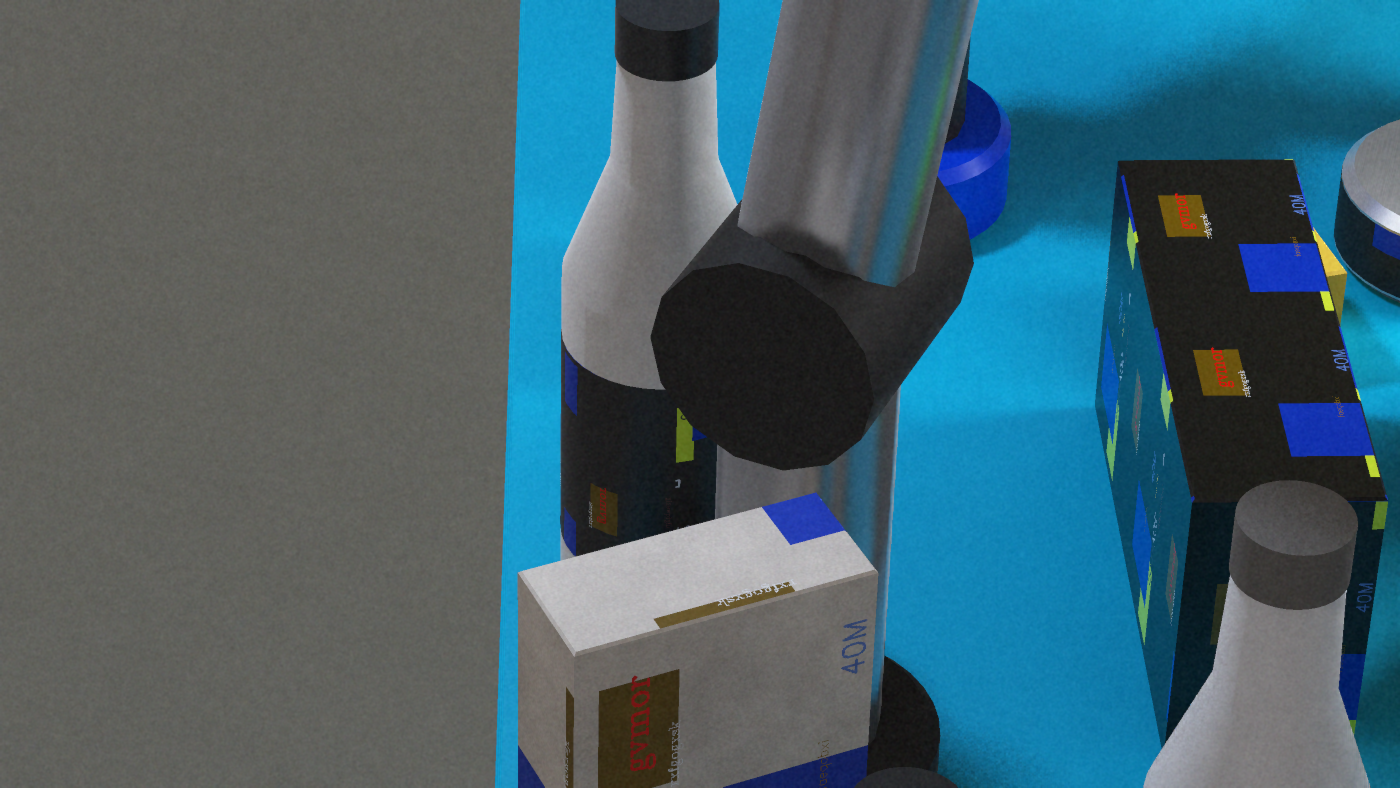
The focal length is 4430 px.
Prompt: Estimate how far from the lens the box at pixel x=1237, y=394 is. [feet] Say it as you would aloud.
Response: four feet

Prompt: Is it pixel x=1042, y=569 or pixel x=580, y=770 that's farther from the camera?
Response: pixel x=1042, y=569

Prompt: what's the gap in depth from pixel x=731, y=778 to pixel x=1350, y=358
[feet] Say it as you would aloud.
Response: one foot

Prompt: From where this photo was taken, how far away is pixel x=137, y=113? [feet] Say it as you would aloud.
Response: eleven feet

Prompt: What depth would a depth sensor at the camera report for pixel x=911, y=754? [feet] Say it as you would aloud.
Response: four feet

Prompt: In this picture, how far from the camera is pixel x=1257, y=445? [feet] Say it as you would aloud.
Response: four feet

